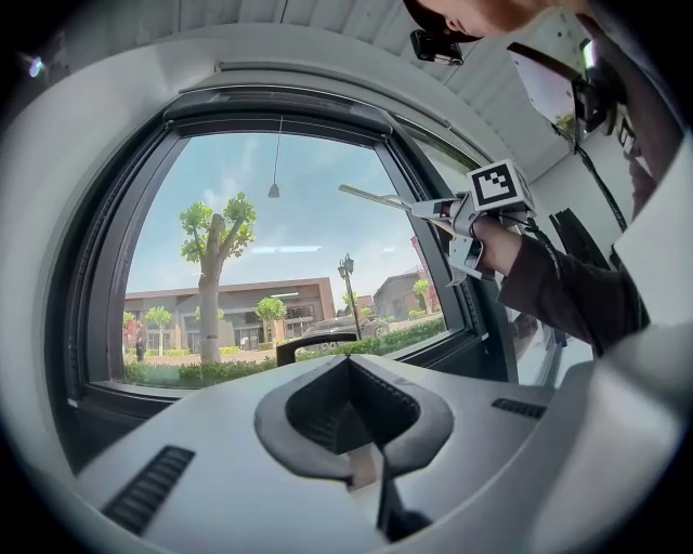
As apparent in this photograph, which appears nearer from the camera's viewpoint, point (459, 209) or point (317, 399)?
point (317, 399)

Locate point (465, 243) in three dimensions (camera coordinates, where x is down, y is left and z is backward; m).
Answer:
(-0.046, -0.174, -0.205)

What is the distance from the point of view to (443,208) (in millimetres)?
229

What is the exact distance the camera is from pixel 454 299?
35.5 cm

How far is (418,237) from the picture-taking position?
44.6 centimetres

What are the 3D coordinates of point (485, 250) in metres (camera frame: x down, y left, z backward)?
(-0.036, -0.198, -0.189)

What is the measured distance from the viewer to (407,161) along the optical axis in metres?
0.465

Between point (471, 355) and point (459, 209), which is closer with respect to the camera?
point (459, 209)

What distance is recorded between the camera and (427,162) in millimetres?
458

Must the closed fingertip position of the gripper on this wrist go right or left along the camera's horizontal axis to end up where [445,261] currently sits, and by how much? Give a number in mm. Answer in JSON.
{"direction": "right", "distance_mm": 246}

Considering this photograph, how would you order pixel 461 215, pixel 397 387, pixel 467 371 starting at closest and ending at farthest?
pixel 397 387 → pixel 461 215 → pixel 467 371

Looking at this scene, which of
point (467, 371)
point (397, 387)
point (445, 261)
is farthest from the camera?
point (445, 261)

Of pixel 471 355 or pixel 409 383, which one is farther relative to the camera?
pixel 471 355

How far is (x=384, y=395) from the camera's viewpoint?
0.069 m

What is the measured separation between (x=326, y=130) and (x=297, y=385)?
69.7 cm

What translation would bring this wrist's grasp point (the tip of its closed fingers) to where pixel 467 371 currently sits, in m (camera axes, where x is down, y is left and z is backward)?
(0.153, -0.252, -0.162)

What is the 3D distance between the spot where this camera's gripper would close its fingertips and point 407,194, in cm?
50.8

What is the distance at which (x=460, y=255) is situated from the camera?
213mm

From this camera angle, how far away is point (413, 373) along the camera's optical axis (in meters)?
0.074

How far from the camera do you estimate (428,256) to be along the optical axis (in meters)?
0.420

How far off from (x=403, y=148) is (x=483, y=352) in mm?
686

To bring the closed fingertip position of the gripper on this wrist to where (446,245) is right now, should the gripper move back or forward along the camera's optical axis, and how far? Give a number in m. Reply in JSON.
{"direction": "forward", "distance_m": 0.175}

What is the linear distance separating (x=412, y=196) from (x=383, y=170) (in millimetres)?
226

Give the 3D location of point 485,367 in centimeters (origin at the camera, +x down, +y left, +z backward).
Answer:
(22.6, -34.3, -29.6)

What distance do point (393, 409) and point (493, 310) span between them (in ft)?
1.312

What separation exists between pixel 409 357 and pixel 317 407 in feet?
0.735

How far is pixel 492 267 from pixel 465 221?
81 millimetres
